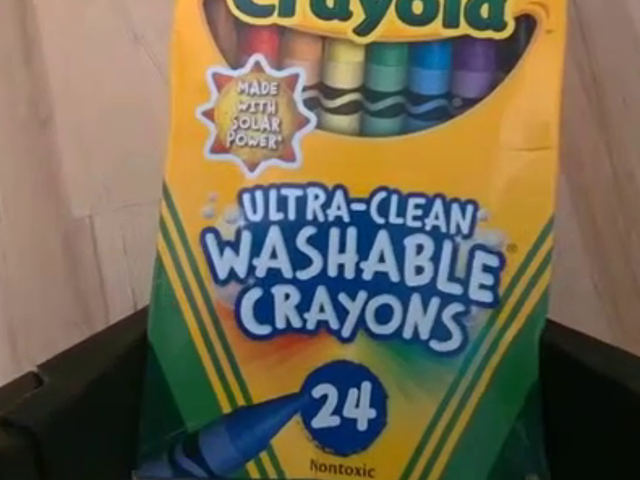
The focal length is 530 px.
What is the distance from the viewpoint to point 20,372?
107 mm

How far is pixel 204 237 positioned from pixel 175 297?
0.038ft

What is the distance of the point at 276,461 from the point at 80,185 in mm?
72

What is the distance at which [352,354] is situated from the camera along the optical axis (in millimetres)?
89

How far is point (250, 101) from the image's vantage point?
94mm

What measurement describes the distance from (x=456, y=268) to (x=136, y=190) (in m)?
0.069

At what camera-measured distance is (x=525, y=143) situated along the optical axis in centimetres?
9.4

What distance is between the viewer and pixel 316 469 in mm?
86

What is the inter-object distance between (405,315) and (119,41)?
0.089 metres

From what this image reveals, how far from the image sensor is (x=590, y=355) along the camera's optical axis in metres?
0.083

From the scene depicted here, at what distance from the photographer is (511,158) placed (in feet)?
0.307

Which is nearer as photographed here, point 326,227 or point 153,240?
point 326,227

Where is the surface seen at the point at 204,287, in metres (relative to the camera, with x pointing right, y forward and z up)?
(-0.020, 0.090, -0.008)

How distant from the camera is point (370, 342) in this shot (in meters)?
0.089

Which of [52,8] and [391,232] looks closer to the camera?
[391,232]

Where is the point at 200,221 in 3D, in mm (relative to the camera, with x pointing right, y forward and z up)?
(-21, 91, 3)

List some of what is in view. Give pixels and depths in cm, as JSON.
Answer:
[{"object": "yellow-green crayon box", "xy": [360, 231], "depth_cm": 9.1}]
